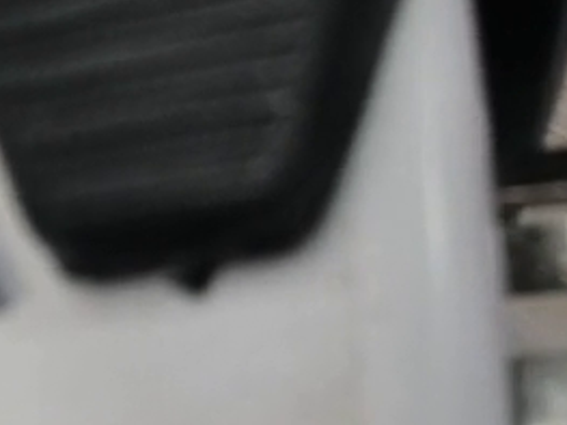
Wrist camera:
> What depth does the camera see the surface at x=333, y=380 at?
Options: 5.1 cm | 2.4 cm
5.1 cm
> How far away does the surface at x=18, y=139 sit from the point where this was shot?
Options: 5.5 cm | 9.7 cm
5.5 cm
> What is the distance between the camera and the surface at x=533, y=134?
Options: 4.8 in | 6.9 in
4.8 in
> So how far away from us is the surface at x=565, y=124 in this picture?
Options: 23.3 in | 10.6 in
23.3 in
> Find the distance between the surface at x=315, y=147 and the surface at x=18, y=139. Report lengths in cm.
1.5 cm
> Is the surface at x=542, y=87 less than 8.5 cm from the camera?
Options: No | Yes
No
